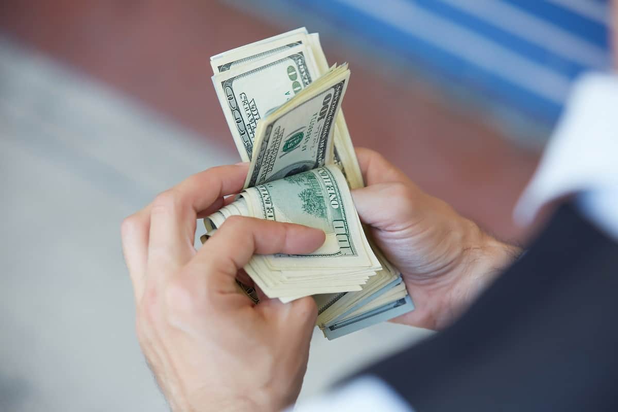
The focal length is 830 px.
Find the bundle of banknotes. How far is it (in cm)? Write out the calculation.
Location: (303, 180)
Opposite edges: (259, 42), (353, 331)
Apparent size = √((353 - 259)² + (331 - 42)²) = 304 px
Real size ≈ 16.0 cm
Distance from the camera = focal length × real size / apparent size = 830 × 16.0 / 304 = 43.7 cm
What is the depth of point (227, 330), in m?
0.344
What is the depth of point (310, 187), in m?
0.435
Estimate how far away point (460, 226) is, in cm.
46.8
